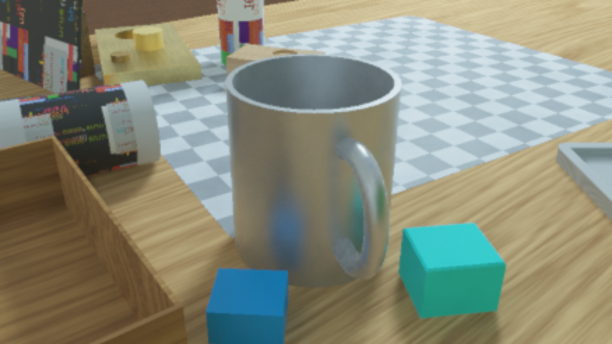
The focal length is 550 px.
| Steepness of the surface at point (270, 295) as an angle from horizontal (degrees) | 0 deg |
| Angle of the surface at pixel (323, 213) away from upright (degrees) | 0 deg |
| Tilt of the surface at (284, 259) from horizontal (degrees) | 90 deg |
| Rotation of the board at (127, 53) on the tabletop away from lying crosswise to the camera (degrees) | 68 deg |
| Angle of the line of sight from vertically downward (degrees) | 61 deg |
